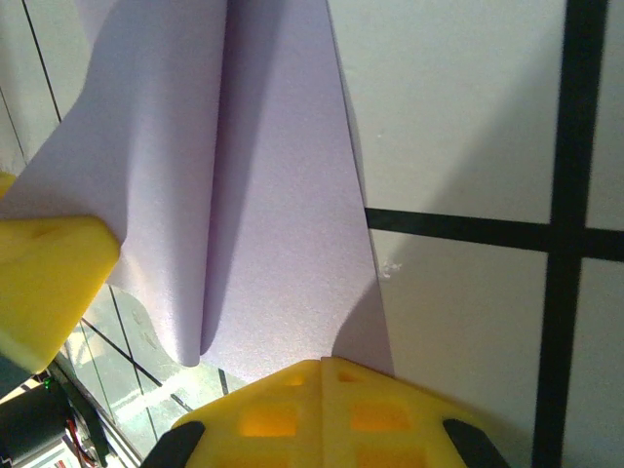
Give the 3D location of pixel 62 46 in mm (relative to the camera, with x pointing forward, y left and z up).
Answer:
(146, 95, 74)

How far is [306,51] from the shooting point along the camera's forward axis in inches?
2.72

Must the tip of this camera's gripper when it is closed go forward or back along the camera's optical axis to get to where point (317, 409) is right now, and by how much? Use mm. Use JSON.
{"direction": "back", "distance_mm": 26}

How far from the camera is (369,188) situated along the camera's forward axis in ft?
0.23

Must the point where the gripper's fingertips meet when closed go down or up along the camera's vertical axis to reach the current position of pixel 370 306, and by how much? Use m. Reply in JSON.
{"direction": "up", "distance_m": 0.021}

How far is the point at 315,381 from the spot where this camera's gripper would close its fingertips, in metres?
0.02

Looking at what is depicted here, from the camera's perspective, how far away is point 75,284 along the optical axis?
101 mm

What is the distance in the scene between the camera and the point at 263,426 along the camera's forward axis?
0.07 metres

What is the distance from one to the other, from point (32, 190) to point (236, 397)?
74 millimetres

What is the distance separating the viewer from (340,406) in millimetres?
68

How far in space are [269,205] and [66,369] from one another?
1.441 feet

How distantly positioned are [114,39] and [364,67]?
0.05 meters

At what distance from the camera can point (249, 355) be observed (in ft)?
0.39

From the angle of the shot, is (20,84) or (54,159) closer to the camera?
(54,159)

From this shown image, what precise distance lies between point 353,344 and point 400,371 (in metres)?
0.01

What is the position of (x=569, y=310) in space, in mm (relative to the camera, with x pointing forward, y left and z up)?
(52, -35, -10)

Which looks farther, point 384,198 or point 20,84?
point 20,84

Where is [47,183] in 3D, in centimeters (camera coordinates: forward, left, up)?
(9.5, 6.6, 1.4)

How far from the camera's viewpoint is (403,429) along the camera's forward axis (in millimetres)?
66

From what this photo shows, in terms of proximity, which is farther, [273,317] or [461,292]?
[273,317]

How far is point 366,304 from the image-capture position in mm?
78

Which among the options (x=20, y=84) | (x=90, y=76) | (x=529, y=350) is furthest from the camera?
(x=20, y=84)

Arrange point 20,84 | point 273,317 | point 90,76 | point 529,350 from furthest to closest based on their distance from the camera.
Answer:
point 20,84
point 273,317
point 90,76
point 529,350

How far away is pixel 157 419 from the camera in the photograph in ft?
0.72

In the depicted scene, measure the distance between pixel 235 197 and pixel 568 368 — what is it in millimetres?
77

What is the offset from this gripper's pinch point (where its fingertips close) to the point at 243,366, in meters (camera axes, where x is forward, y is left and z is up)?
(0.031, 0.024, -0.007)

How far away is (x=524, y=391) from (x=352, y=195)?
43 millimetres
